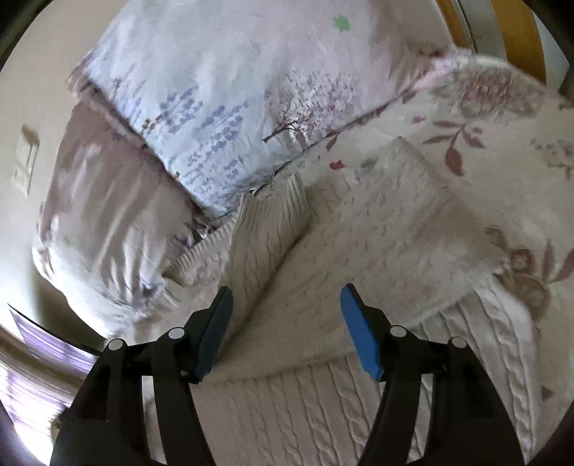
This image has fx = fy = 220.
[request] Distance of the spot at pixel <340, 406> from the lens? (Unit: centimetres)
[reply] Close to 11.0 cm.
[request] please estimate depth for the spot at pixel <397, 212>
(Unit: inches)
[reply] The depth is 6.2 in.
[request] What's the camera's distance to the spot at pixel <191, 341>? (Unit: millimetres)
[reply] Approximately 72 mm.
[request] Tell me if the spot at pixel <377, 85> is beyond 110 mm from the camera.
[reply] Yes.
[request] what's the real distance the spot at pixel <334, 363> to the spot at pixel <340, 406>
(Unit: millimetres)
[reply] The distance is about 33 mm.
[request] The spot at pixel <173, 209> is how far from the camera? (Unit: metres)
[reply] About 0.305 m.
